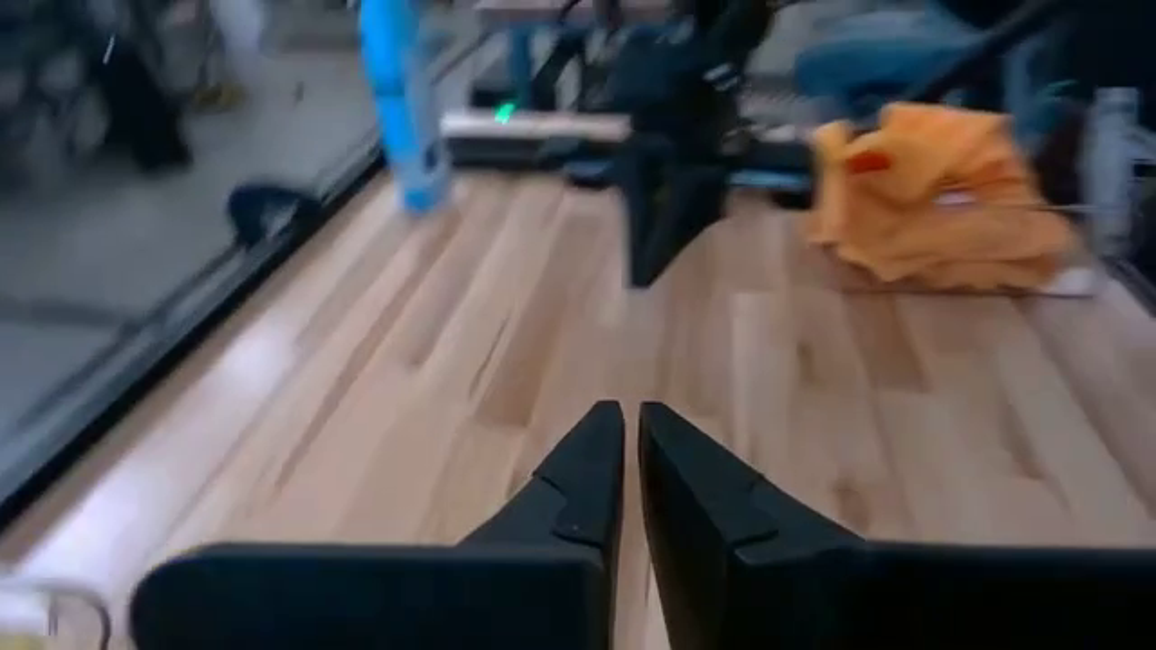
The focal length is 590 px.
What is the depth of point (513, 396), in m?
0.405
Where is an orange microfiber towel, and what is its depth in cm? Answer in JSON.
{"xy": [941, 152], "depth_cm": 43.7}
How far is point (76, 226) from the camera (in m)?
2.528
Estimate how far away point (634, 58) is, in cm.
33.5
